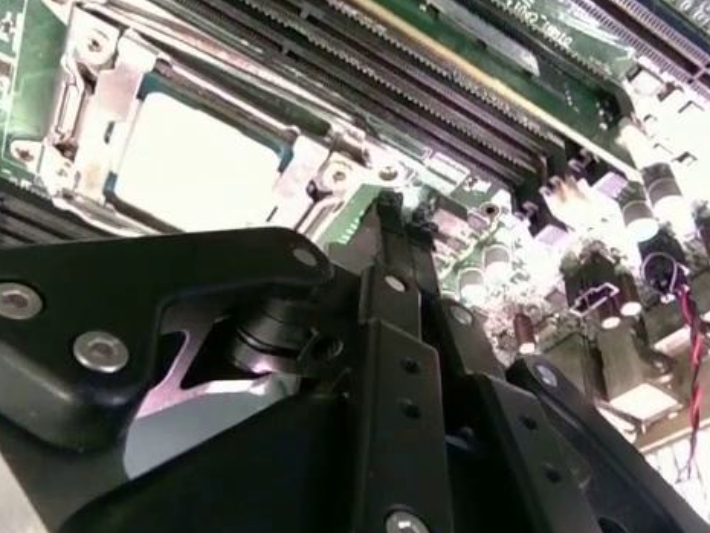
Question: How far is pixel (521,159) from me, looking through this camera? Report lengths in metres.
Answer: ~0.161 metres.

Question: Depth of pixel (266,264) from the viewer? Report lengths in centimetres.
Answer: ~10.5 centimetres.

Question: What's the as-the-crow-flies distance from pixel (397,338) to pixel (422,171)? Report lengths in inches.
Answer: ~3.3 inches.

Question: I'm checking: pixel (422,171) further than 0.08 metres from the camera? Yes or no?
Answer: Yes.

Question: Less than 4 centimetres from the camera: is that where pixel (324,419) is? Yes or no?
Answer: No.

